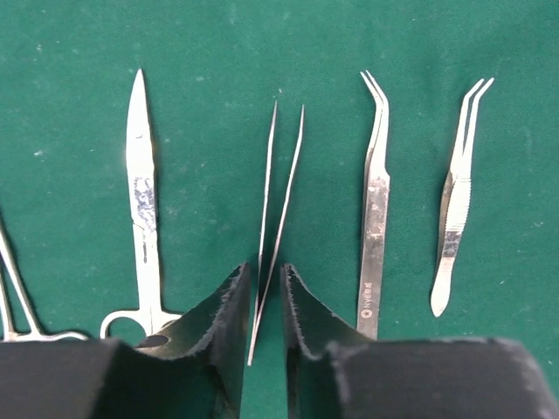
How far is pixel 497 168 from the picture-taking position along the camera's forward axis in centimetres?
13.9

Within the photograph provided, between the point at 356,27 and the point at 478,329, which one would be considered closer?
the point at 356,27

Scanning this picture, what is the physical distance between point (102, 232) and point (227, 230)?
0.058 metres

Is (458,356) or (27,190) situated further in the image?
(27,190)

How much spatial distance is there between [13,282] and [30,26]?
0.376 ft

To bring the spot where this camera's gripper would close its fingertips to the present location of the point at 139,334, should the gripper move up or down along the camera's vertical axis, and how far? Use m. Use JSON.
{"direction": "down", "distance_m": 0.035}

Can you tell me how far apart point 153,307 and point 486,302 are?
0.501ft

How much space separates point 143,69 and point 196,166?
0.045 metres

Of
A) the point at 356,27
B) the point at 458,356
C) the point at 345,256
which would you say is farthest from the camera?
the point at 345,256

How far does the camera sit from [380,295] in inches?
6.03

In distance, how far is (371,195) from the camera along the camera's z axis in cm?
14.3

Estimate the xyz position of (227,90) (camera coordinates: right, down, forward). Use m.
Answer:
(-0.023, -0.050, 0.138)

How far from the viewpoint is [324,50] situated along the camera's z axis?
0.434ft

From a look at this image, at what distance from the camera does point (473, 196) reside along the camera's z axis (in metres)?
0.142

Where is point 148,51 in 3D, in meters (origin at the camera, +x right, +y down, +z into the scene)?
(-0.056, -0.065, 0.137)

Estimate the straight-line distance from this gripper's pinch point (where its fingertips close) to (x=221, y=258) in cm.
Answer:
2.2

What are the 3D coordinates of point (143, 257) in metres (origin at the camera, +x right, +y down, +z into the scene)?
(-0.064, 0.020, 0.154)

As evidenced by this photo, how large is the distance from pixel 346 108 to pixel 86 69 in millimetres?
108

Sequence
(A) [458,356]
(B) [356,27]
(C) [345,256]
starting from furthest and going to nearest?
(C) [345,256] > (B) [356,27] > (A) [458,356]

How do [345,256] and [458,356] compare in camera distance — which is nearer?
[458,356]

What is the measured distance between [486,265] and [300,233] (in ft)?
0.272

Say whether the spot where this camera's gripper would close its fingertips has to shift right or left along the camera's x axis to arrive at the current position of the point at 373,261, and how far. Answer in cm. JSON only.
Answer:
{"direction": "right", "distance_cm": 4.7}

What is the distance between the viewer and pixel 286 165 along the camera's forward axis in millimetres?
143

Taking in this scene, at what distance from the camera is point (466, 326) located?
0.507 feet

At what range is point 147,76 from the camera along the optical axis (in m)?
0.139

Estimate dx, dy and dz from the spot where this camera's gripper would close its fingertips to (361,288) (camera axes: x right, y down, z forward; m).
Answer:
(0.042, 0.010, 0.005)

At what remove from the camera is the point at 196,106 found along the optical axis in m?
0.140
